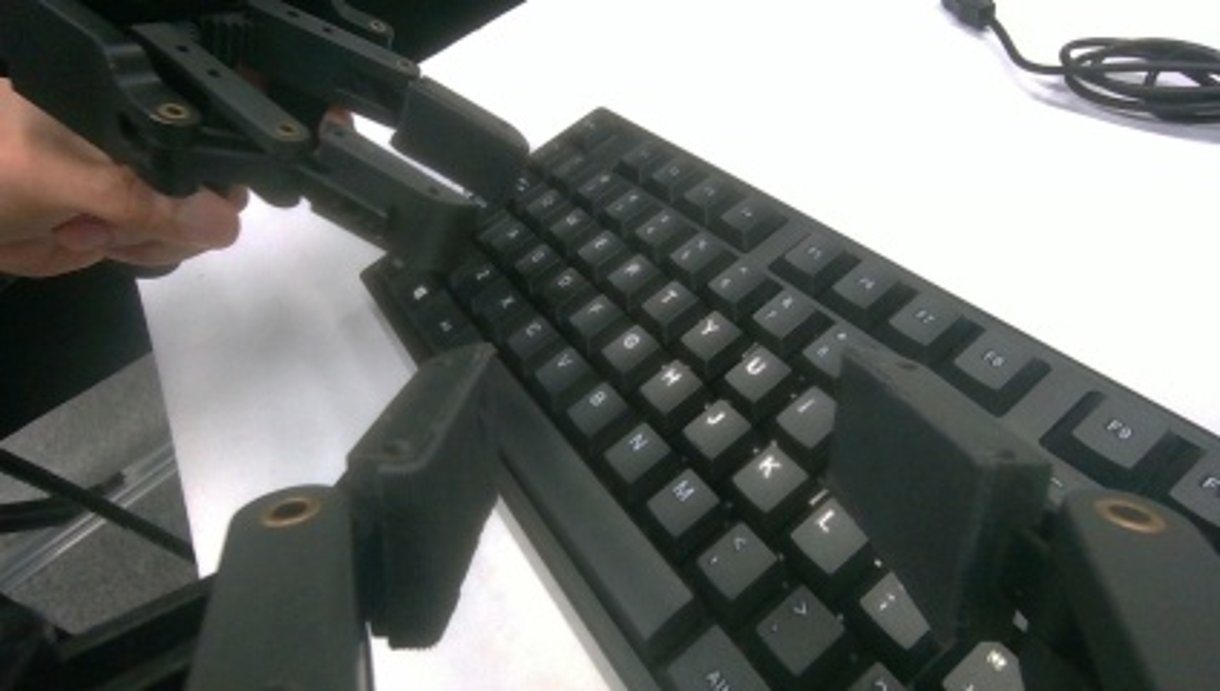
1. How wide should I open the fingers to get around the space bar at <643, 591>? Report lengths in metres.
roughly 0.016 metres
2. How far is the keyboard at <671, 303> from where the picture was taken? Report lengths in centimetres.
roughly 19.0 centimetres
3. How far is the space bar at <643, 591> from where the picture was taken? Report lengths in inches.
roughly 5.6 inches
